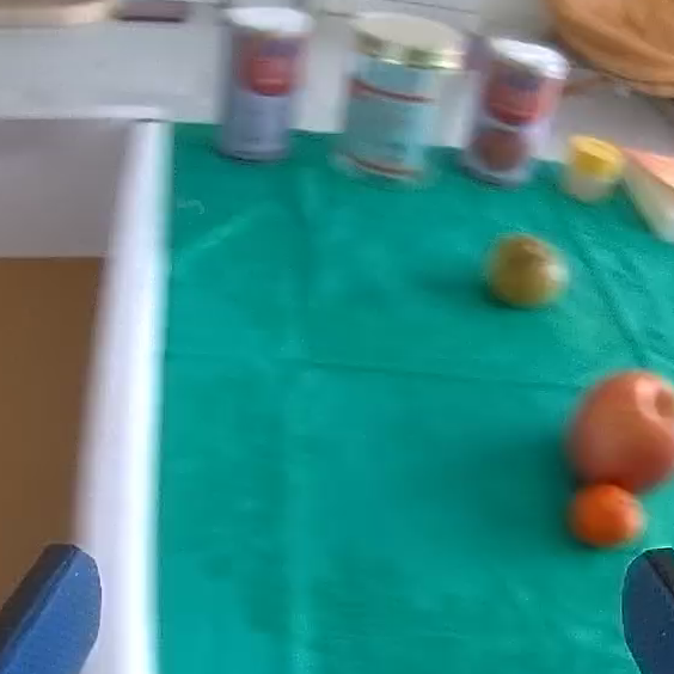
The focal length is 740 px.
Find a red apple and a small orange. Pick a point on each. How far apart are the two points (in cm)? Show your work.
Red apple: at (635, 428), depth ≈ 35.2 cm
Small orange: at (601, 514), depth ≈ 34.4 cm
Gap across the image ≈ 4.6 cm
Depth gap = 35.2 − 34.4 = 0.8 cm
Distance = √(gap across the image² + depth gap²) = √(4.6² + 0.8²) = 4.7 cm
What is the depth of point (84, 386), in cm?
36.6
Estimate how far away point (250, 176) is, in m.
0.568
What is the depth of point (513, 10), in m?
2.826
